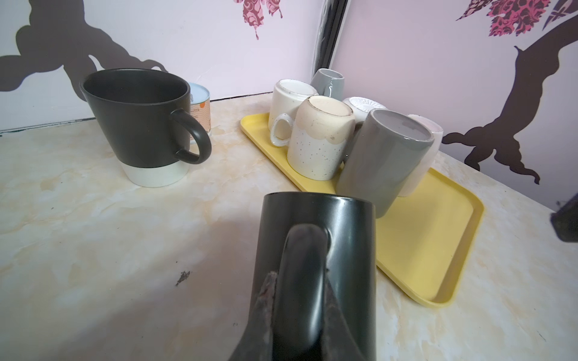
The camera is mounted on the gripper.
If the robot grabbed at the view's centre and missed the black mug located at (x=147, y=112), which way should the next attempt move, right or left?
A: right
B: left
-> B
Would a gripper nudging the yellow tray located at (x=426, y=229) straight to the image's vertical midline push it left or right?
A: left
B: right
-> A
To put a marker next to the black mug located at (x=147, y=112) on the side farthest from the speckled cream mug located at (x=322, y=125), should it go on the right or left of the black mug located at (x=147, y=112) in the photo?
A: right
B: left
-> B
